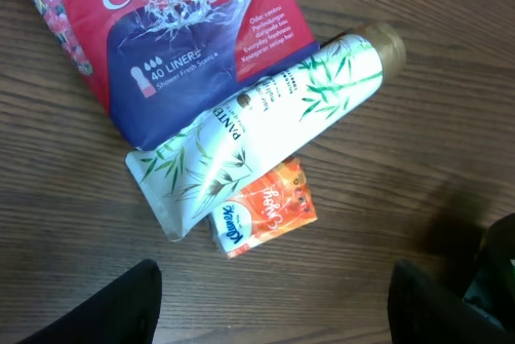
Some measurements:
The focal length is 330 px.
Q: how far forward along the gripper's pointing direction is the Pantene tube at (259, 128) relative to the finger tips
I need it in inches. A rough figure will do. Digits only.
A: 5
